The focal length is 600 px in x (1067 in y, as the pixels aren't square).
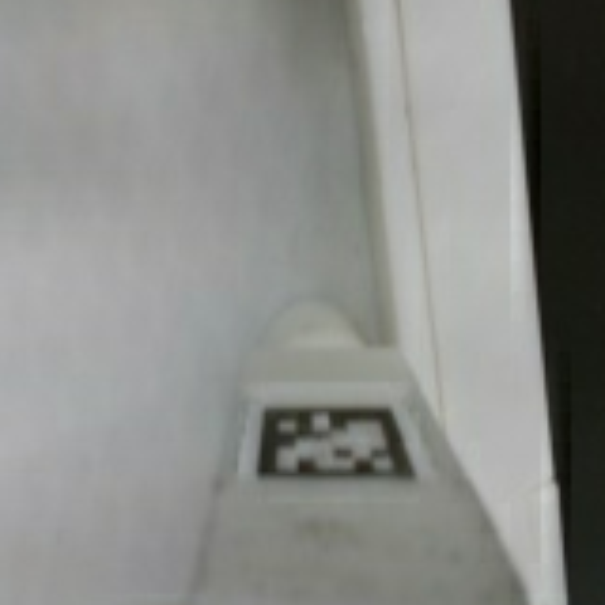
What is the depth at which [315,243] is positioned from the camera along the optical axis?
14.2 cm

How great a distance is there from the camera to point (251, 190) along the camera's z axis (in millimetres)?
141

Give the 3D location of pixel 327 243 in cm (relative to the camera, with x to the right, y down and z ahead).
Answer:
(0.6, -0.8, 14.2)

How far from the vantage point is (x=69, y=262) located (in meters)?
0.141

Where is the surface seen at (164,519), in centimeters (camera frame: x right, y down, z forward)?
(-3.4, 3.0, 14.6)

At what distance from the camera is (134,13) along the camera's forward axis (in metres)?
0.138

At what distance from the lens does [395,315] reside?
0.389 ft

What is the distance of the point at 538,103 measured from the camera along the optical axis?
143mm

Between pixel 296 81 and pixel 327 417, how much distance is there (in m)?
0.064

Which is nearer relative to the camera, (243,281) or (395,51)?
(395,51)

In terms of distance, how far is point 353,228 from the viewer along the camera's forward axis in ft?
0.466

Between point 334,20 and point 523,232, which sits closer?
point 523,232

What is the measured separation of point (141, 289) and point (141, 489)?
0.028 meters

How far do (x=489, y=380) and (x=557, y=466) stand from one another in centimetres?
4.2

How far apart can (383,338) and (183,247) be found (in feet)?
0.160

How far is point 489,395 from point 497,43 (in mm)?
38

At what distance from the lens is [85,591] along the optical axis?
0.481ft

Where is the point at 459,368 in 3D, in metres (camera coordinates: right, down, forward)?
(0.031, 0.007, 0.119)

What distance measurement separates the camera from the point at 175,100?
5.48 inches

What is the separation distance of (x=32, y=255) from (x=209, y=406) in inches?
1.80

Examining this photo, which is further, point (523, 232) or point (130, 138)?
point (130, 138)
